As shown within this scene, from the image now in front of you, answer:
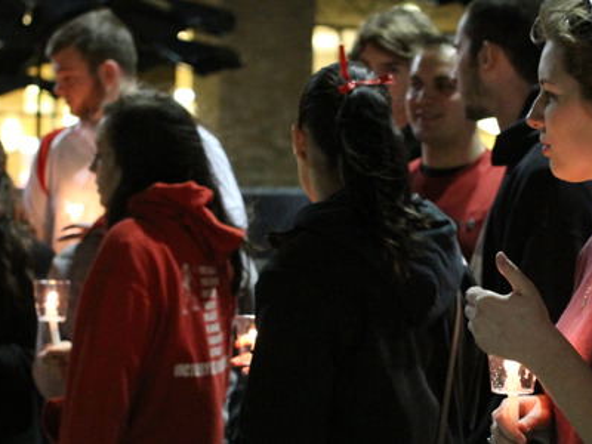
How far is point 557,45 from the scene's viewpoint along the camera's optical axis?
168 centimetres

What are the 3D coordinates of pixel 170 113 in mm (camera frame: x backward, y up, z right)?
(-2950, 328, -376)

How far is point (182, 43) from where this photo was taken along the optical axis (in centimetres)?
961

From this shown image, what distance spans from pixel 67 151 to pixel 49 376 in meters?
1.24

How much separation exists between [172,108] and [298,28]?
26.9ft

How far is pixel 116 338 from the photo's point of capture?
2584 millimetres

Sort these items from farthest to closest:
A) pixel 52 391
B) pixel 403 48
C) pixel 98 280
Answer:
pixel 403 48 → pixel 52 391 → pixel 98 280

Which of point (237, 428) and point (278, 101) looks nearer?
point (237, 428)

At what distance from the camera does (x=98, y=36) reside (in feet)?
13.8

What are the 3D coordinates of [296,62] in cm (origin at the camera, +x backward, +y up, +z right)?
(-1090, 178, 1)

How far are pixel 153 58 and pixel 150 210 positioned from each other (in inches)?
282

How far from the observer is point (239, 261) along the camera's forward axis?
9.81 ft

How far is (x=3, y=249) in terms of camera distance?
154 inches

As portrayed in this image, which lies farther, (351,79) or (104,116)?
(104,116)

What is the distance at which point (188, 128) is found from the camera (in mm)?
2967

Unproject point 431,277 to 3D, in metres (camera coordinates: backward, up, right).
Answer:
(-2.17, -0.12, 0.30)

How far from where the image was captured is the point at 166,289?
268cm

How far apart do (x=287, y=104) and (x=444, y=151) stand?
24.4 ft

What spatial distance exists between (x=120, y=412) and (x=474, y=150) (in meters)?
1.73

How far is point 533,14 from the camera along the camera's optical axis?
110 inches

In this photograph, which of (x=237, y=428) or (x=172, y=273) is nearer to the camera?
(x=237, y=428)

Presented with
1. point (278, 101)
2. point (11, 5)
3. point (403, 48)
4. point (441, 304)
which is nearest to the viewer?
point (441, 304)

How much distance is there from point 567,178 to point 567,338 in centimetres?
28
